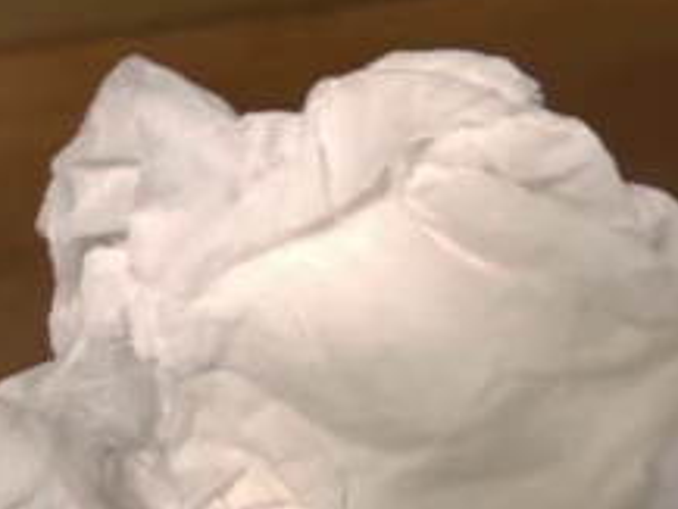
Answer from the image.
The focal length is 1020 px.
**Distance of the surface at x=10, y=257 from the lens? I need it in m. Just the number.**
0.370

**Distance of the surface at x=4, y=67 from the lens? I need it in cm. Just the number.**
40.3

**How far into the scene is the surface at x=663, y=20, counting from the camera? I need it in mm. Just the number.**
473

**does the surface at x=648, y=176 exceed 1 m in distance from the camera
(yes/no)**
no

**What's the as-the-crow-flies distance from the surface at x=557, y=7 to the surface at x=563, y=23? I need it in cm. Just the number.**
0.8

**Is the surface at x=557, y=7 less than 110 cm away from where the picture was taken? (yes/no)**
yes

